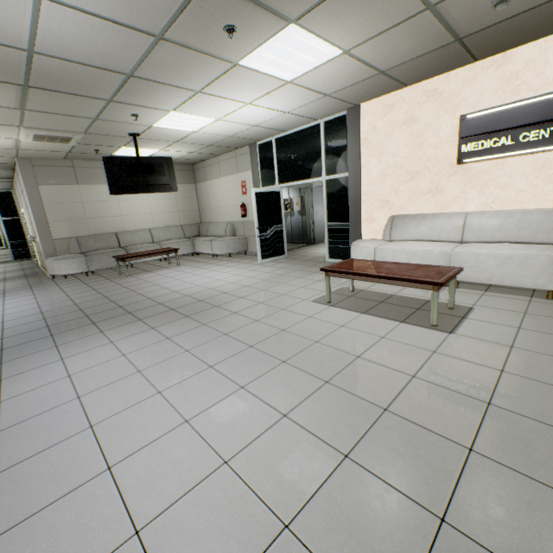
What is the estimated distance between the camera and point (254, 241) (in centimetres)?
896

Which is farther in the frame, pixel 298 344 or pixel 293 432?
pixel 298 344

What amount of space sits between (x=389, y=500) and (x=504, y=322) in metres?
2.65

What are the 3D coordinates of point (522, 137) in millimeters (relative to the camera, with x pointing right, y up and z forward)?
(3513, 1982, 3951)

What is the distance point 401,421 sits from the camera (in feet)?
5.99

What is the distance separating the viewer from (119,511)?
1.41 meters

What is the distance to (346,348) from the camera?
2.79 metres

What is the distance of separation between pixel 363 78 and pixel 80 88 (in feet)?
13.7

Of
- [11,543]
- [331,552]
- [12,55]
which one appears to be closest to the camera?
[331,552]

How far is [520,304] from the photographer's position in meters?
3.48

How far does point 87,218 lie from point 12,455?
27.4 feet

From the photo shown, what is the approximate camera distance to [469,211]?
4.63 meters

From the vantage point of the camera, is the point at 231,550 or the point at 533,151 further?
the point at 533,151

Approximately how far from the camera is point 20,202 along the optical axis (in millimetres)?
10938

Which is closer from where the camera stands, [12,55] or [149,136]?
[12,55]

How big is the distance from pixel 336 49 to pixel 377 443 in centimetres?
426

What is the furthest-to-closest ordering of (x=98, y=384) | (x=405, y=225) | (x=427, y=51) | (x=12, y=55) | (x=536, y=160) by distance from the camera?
(x=405, y=225) > (x=536, y=160) > (x=427, y=51) > (x=12, y=55) > (x=98, y=384)

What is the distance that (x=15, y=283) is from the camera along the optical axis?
7730 mm

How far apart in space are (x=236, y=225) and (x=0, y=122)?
5863 millimetres

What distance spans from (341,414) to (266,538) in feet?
2.89

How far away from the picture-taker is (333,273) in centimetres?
392

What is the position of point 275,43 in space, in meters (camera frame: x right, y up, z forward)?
(-0.02, 2.72, 3.23)

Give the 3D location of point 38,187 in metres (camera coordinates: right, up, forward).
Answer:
(-6.54, 2.46, 7.60)
